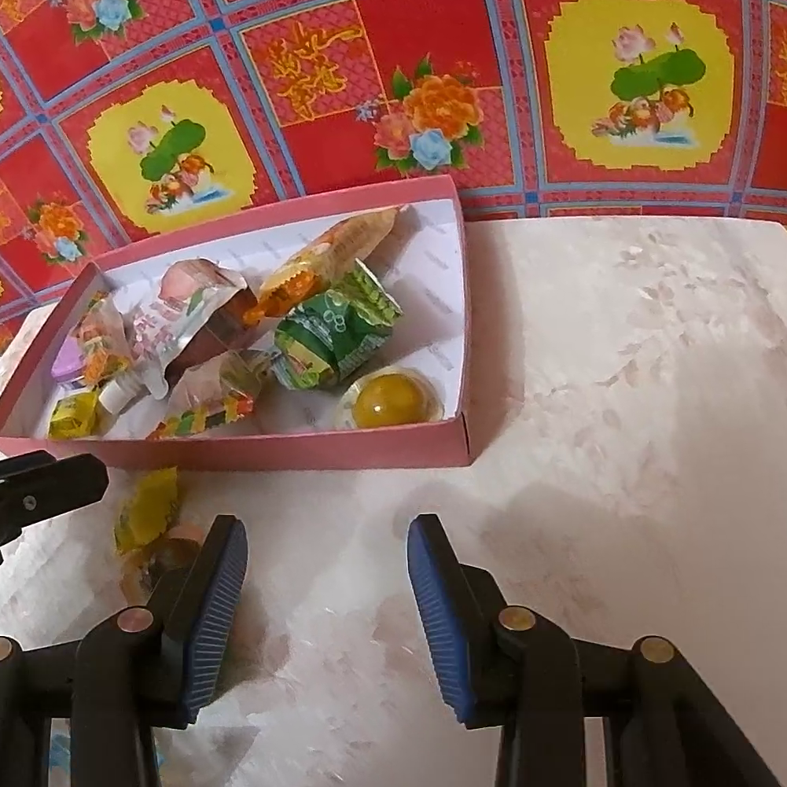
What's your best estimate of how long the green packet at pixel 339,327 is? -> about 2.3 inches
is the green packet at pixel 339,327 thinner than 1 inch across -> no
Which is closer to the camera if you compare the green packet at pixel 339,327 and the pink-rimmed white box at pixel 427,200? -> the green packet
